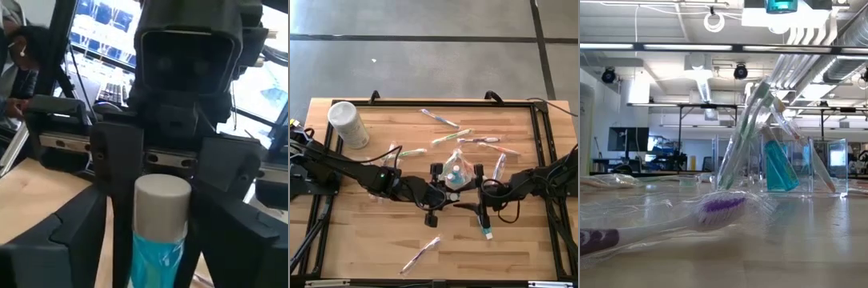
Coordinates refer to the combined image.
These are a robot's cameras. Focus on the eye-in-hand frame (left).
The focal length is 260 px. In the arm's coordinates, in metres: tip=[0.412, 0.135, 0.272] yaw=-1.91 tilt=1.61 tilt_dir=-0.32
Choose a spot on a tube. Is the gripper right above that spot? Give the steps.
Tube: at (158, 239)
Going straight down, the gripper lands at: (132, 234)
Offset right in the picture: about 0.005 m
Offset up in the picture: about -0.017 m
Picture right, in the arm's axes = (cos(yaw), sin(yaw)) = (cos(-1.91), sin(-1.91)) = (-0.333, -0.943)
Picture up, in the arm's axes = (-sin(yaw), cos(yaw)) = (0.943, -0.333)
Move = offset right * picture right + offset up * picture up = 0.005 * (-0.333, -0.943) + (-0.017) * (0.943, -0.333) = (-0.018, 0.001) m
New position = tip + move = (0.412, 0.135) + (-0.018, 0.001) = (0.394, 0.136) m
Length of the move = sqrt((-0.018)^2 + 0.001^2) = 0.018 m
Lined up (within 0.02 m)? 0.018 < 0.02, so yes
